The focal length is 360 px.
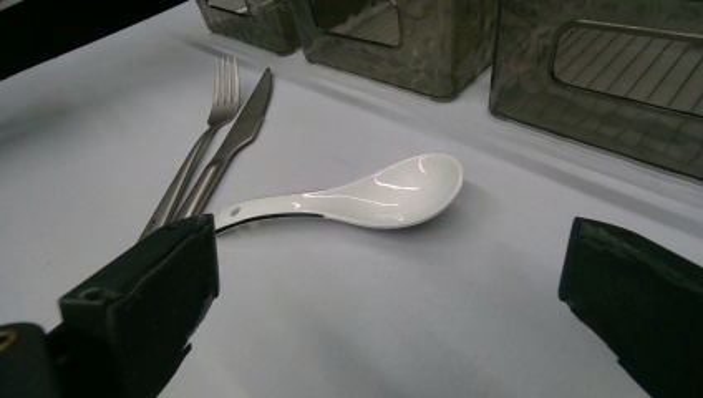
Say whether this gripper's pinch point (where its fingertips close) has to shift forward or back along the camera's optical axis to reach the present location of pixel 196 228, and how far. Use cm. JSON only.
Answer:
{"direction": "back", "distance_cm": 3.9}

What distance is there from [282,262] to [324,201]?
37mm

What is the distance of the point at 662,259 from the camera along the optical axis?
0.208 feet

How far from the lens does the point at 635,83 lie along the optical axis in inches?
8.27

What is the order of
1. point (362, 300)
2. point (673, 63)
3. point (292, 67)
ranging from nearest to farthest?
point (362, 300) < point (673, 63) < point (292, 67)

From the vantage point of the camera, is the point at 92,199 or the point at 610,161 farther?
the point at 92,199

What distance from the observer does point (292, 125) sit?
252 millimetres

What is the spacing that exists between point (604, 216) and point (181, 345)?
169 millimetres

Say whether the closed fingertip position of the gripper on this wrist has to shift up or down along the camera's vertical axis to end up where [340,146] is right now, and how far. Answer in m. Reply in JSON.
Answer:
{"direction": "up", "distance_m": 0.039}

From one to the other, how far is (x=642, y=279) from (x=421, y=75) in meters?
0.192

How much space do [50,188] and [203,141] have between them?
0.118 m

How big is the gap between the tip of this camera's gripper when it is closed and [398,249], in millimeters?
58

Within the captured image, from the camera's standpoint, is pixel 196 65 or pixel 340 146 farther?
pixel 196 65

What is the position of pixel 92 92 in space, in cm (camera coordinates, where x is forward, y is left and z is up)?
(36.3, 26.3, 10.9)

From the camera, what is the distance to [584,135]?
184 mm

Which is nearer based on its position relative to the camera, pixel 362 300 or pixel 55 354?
pixel 55 354

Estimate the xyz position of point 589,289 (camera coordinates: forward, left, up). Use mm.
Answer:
(76, -50, -19)

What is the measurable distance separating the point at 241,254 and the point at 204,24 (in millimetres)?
372

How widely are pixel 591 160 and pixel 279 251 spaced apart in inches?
6.38

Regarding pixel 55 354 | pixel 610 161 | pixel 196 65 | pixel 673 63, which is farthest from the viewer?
pixel 196 65

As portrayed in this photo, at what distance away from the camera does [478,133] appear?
20.8 cm

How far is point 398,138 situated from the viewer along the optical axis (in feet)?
0.719

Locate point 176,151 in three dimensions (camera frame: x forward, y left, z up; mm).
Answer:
(259, 125, 34)

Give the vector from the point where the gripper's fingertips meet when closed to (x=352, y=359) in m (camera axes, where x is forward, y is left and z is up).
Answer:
(0.025, 0.008, -0.054)

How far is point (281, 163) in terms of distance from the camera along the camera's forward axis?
226 millimetres

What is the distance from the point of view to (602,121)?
0.173 metres

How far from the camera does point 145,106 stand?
31.8cm
